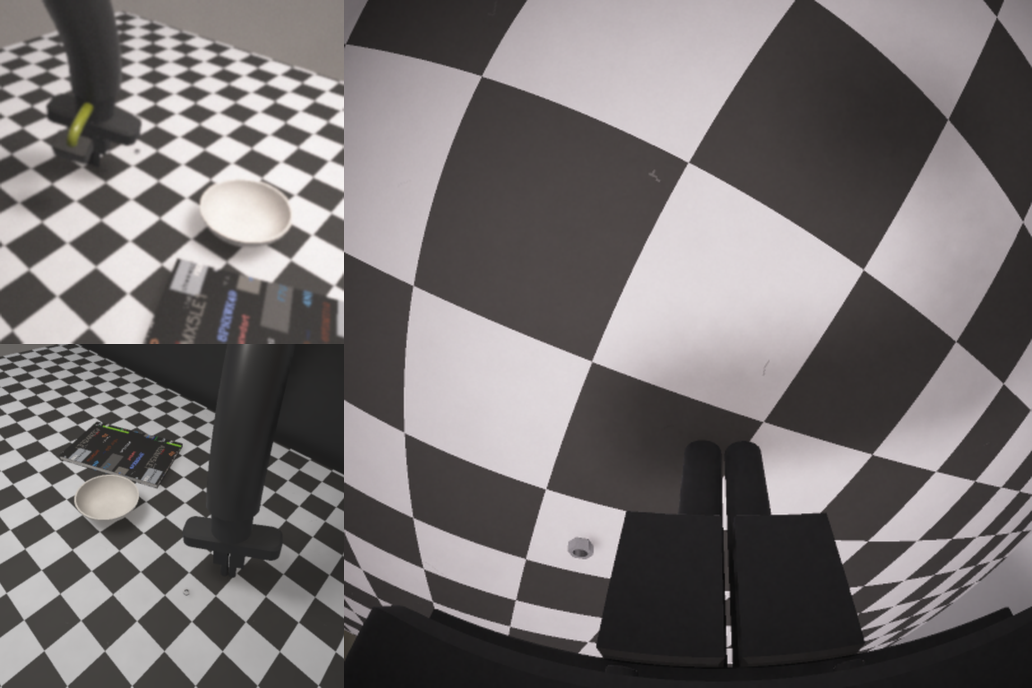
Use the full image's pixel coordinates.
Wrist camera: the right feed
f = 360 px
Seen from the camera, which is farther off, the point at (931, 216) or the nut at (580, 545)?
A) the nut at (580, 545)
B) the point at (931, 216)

A

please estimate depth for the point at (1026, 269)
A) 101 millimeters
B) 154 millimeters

A

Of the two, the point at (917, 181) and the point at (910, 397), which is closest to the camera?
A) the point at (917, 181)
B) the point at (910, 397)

A

